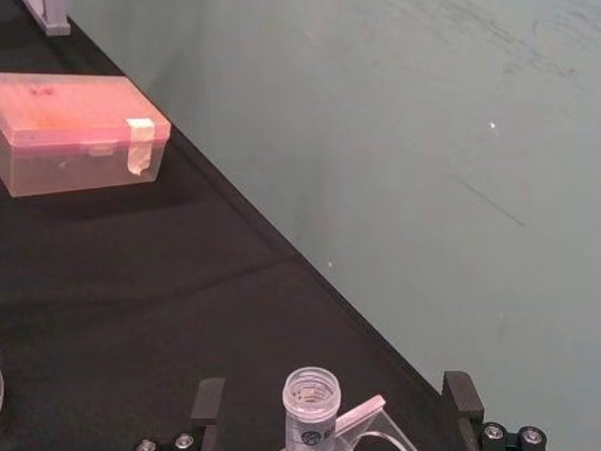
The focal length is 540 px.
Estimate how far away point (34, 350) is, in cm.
28.6
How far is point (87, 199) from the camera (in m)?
0.397
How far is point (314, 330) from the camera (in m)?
0.367
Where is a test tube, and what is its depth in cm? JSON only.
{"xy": [311, 391], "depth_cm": 16.8}
